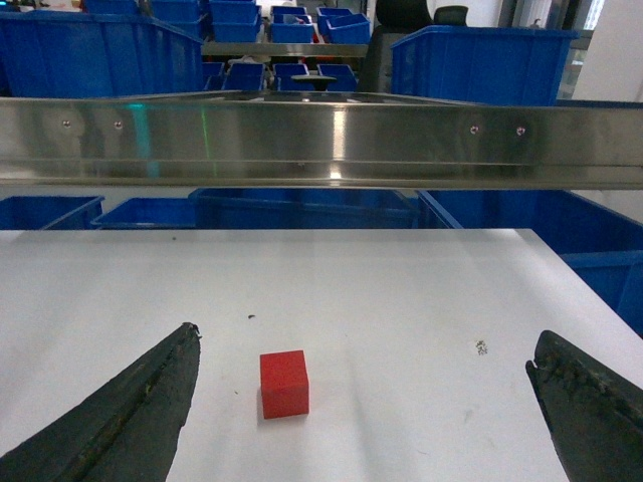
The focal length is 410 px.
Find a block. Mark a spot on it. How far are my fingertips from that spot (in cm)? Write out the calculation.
Where the fingertips would meet: pixel (365, 341), depth ≈ 10.1 cm
Block: pixel (283, 382), depth ≈ 29.2 cm
Forward = object depth − fingertip depth = 29.2 − 10.1 = 19.1 cm
Right of the fingertips ≈ -4.2 cm
Down from the fingertips ≈ 7.2 cm
Distance = √(forward² + right² + down²) = √(19.1² + (-4.2)² + 7.2²) = 20.8 cm
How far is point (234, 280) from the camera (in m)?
0.457
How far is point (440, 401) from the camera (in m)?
0.322
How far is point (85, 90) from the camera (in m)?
0.875
